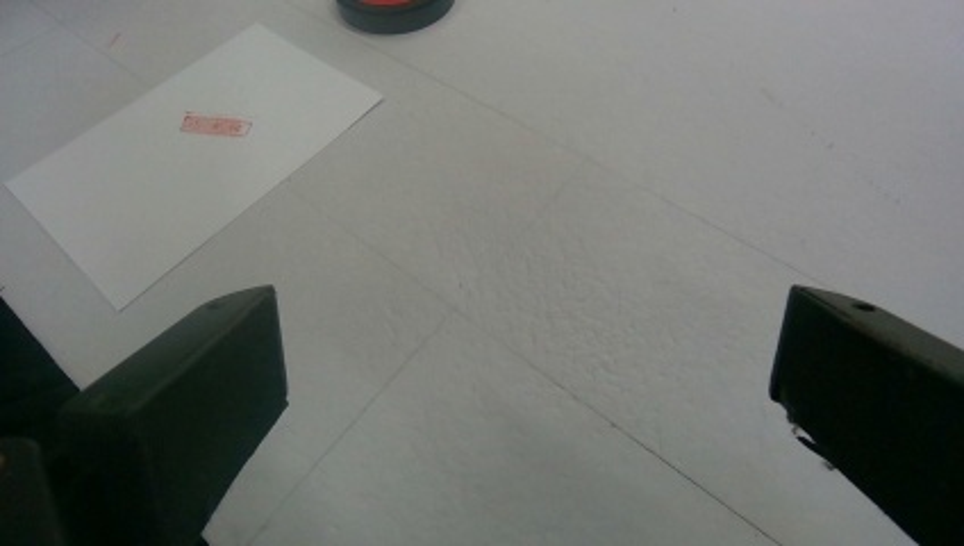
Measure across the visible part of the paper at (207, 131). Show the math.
Actual size ≈ 14.6 cm
Edges: (62, 247), (306, 53)
Apparent size = √((306 - 62)² + (247 - 53)²) = 312 px
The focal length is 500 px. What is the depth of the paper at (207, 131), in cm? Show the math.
Distance = focal length · actual size / apparent size = 500 · 14.6 / 312 = 23.4 cm
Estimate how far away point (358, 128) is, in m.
0.235
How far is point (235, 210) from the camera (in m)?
0.214
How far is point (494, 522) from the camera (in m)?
0.151
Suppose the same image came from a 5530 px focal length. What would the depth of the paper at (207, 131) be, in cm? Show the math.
Distance = focal length · actual size / apparent size = 5530 · 14.6 / 312 = 258.8 cm
